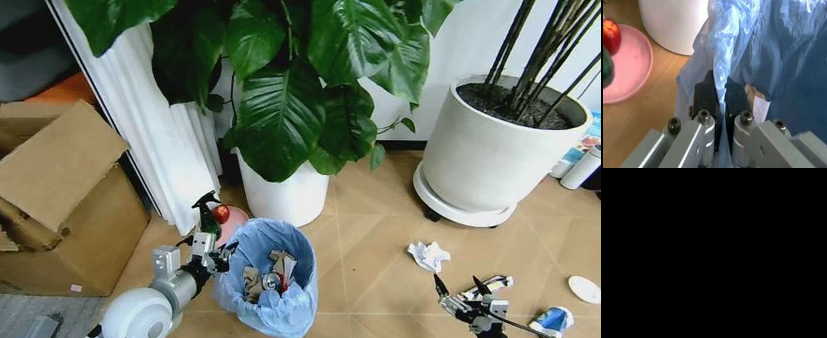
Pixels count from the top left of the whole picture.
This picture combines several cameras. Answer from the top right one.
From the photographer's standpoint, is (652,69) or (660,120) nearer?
(660,120)

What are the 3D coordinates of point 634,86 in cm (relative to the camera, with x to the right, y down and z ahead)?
(-22.3, 0.5, 39.7)

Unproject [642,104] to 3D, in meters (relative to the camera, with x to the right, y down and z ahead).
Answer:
(-0.200, 0.043, 0.399)

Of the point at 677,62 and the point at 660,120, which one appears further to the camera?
the point at 677,62

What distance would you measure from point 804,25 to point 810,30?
1.3 cm

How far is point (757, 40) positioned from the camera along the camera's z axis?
19.9 cm

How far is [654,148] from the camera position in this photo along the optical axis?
0.073 metres

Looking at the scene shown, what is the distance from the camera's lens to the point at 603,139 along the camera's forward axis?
1.112 feet

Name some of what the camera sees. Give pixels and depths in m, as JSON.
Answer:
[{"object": "pink dish", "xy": [627, 74], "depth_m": 0.408}]

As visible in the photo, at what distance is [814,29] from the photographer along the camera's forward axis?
0.616 ft

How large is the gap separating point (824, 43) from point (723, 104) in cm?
16.8

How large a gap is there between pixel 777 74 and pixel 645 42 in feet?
1.286

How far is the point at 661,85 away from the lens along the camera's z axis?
1.435ft

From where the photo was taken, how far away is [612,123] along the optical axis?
14.07 inches

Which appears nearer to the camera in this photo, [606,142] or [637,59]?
[606,142]

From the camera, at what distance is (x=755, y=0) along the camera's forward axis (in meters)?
0.139

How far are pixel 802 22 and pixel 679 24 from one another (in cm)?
31.8

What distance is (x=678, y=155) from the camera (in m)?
0.066
